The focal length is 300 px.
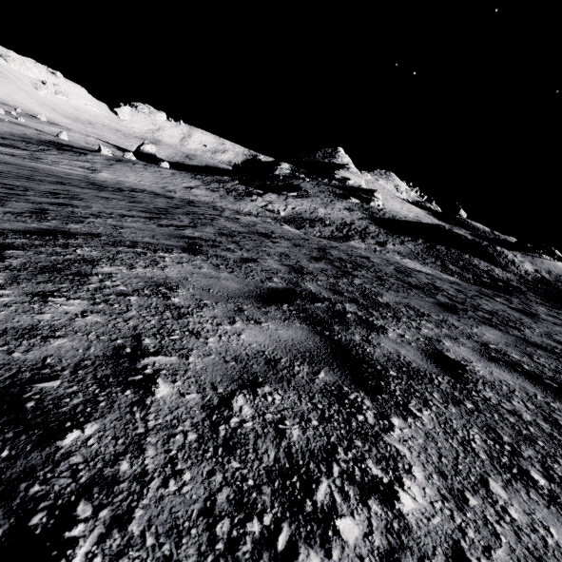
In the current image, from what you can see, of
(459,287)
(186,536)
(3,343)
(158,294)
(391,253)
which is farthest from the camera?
(391,253)

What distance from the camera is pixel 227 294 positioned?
3.22 m

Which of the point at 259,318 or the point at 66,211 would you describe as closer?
the point at 259,318

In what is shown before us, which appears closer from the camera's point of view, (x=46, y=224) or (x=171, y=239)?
(x=46, y=224)

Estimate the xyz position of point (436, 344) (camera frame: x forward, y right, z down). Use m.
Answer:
(3.33, 1.71, 0.70)

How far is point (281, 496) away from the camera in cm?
95

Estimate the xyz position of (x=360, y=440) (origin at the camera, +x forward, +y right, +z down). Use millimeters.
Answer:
(1350, 360, 718)

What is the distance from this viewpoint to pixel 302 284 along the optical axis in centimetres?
492

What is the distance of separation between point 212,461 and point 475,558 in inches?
34.4

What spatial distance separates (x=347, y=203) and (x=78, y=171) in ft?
121

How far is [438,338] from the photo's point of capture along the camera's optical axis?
3646 mm

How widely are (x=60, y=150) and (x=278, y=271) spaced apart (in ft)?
115

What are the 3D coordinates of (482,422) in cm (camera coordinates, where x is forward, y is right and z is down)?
(187, 126, 88)

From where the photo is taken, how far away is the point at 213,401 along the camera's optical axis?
1330 millimetres

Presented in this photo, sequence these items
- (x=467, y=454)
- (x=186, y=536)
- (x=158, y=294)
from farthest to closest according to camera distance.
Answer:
(x=158, y=294) → (x=467, y=454) → (x=186, y=536)

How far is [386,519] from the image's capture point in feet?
3.19

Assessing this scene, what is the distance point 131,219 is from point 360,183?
64.0 meters

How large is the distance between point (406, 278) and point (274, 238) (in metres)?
5.31

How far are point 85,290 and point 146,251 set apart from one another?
2.19m

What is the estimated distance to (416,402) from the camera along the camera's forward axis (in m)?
1.90

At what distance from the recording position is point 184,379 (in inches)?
56.5

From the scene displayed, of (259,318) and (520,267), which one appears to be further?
(520,267)

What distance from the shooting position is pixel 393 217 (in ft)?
152
